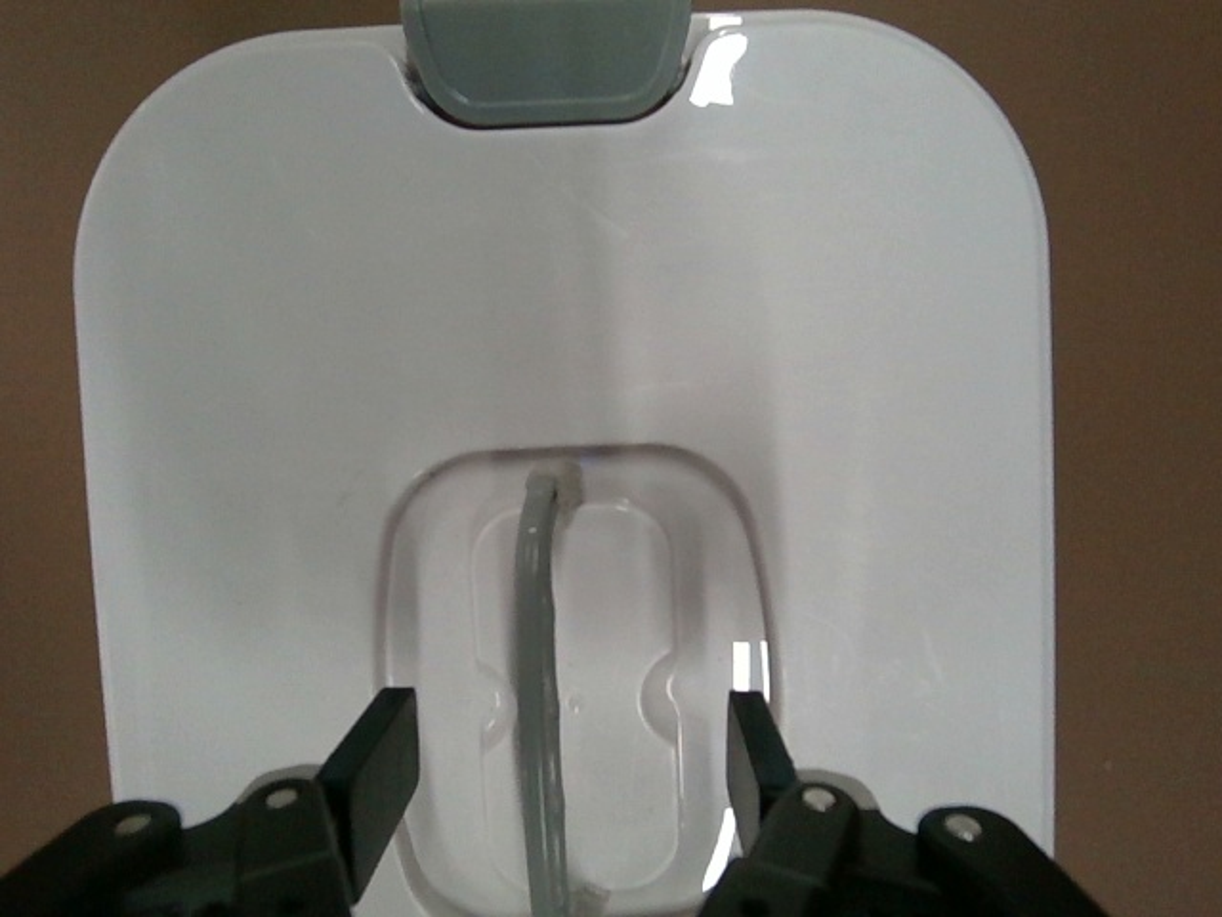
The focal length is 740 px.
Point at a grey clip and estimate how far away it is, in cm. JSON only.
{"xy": [493, 62], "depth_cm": 16.4}
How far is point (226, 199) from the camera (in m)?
0.17
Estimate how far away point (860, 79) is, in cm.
16.8
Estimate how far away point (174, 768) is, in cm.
18.0
